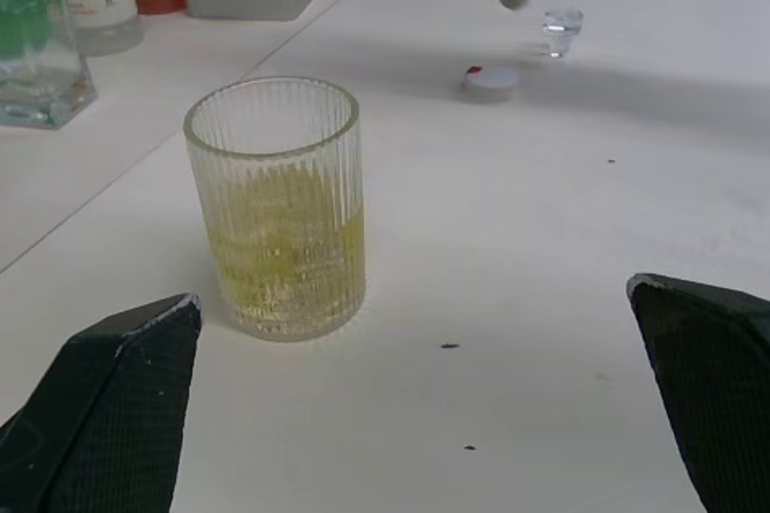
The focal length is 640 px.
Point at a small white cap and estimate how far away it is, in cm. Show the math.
Position in the image: (489, 84)
Opposite edges: (463, 84), (518, 84)
Size in pixels = 518 - 463 = 55 px
True size ≈ 3.8 cm
Distance from the camera = focal length · true size / size in pixels = 640 · 3.8 / 55 = 44.2 cm
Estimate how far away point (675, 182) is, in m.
0.356
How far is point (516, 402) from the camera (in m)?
0.245
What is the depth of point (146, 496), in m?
0.077
